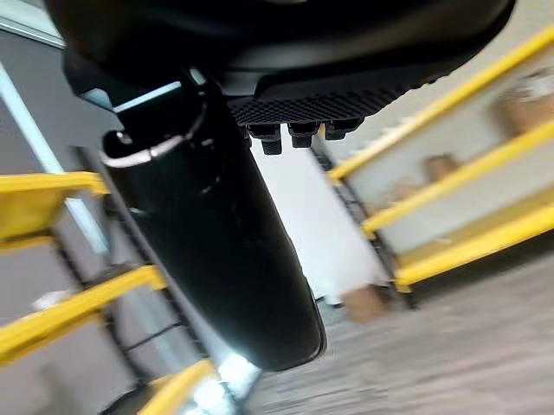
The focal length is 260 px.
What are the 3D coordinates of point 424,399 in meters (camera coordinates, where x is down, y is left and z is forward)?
(0.664, -0.536, 0.936)

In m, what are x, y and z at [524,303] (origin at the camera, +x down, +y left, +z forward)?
(0.357, -0.997, 1.039)

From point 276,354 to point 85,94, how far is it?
74mm

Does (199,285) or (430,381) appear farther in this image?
(430,381)

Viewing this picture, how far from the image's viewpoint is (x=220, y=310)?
0.06 m

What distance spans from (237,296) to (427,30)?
62mm

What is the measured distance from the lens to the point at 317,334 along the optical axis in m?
0.08

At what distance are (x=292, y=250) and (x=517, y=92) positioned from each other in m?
1.71

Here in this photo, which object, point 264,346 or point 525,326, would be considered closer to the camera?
point 264,346

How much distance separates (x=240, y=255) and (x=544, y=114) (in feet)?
5.63

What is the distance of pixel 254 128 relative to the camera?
4.41 inches

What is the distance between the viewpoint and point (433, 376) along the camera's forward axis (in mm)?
1001

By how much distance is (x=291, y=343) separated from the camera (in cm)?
7.2

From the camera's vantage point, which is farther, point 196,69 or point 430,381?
point 430,381

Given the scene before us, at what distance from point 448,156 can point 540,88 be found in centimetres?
43.9

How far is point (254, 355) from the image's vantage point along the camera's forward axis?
74 millimetres

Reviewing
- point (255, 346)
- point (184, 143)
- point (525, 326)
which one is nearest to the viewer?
point (184, 143)

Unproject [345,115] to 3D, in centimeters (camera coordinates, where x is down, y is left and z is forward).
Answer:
(-2.9, -2.0, 7.5)

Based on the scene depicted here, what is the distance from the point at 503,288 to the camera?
1.20m

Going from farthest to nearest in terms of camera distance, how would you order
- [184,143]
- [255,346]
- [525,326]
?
[525,326]
[255,346]
[184,143]

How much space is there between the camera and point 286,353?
7.4 cm

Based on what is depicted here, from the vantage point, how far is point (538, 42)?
1057 mm

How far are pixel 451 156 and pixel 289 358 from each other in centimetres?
166.7
